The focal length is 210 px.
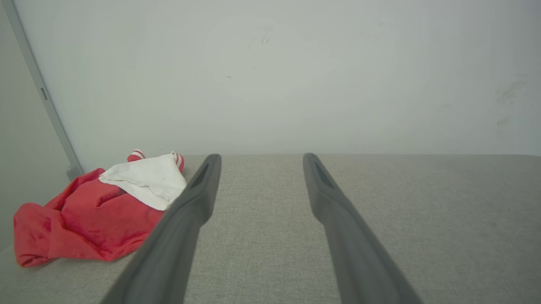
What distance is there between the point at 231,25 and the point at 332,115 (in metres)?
0.384

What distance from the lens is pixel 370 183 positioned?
362mm

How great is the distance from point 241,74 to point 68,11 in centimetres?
51.7

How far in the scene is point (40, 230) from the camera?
0.245m

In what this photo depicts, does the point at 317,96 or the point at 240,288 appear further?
the point at 317,96

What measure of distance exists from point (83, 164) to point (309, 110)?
2.855 feet

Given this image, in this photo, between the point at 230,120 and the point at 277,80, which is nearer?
the point at 277,80

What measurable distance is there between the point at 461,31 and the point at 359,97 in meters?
0.312

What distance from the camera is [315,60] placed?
1.891ft

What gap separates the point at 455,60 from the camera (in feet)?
1.829

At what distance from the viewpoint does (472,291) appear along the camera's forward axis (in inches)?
7.61

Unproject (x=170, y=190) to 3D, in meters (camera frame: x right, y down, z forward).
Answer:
(-0.141, 0.064, 0.296)

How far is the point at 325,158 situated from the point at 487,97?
1.915 feet

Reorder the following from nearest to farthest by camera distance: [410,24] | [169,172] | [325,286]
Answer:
[325,286] → [169,172] → [410,24]

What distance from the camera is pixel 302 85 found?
1.992 feet

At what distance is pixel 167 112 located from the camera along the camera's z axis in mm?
666

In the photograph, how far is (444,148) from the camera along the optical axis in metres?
0.672

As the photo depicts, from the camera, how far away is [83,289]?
215 mm

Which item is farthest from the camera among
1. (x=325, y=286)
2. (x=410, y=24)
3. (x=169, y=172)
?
(x=410, y=24)

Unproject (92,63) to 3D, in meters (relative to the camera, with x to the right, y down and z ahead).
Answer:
(-0.532, -0.250, 0.608)

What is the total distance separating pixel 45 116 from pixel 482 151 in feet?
4.777

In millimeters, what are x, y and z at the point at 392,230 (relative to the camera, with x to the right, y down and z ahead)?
(161, 111, 264)

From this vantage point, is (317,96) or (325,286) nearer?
(325,286)
